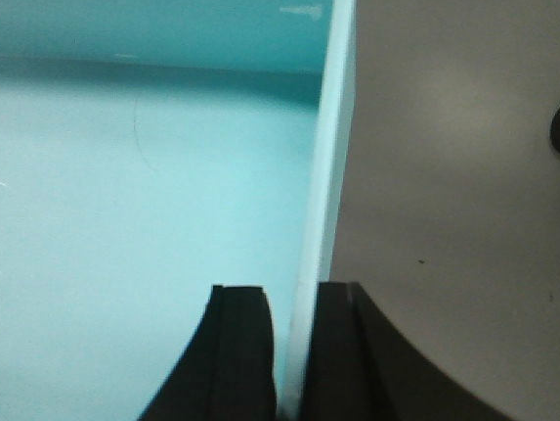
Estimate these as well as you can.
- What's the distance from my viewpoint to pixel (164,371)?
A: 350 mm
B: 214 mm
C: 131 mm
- B
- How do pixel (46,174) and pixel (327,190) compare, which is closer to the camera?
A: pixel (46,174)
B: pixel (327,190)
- B
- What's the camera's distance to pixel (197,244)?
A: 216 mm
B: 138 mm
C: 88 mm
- A
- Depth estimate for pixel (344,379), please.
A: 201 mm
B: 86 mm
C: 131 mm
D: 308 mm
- B
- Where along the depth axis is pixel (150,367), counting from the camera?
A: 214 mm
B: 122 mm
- A
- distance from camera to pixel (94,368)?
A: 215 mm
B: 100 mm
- A
